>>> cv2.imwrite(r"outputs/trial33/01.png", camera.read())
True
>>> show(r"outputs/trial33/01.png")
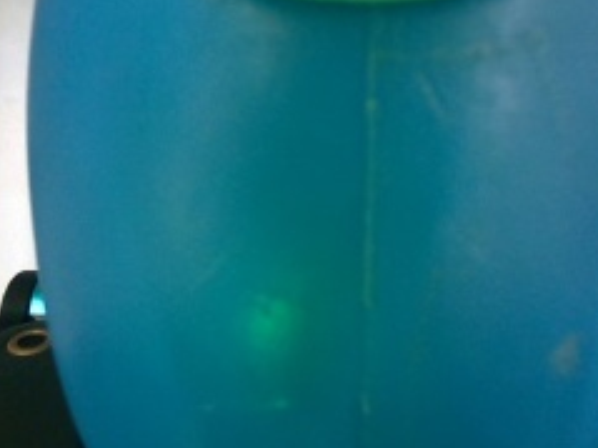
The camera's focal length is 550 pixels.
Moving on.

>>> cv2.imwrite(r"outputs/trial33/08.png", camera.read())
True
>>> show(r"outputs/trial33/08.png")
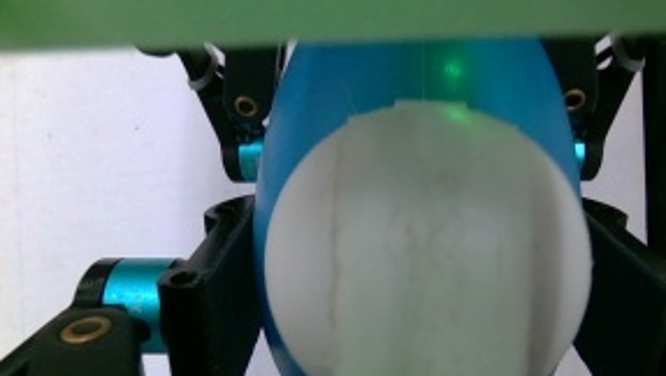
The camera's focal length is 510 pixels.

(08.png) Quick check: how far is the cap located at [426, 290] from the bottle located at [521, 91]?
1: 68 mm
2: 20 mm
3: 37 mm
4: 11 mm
3
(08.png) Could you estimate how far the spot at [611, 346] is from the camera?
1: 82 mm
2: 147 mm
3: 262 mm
1
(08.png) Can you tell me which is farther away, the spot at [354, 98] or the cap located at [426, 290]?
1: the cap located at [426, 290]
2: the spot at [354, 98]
2
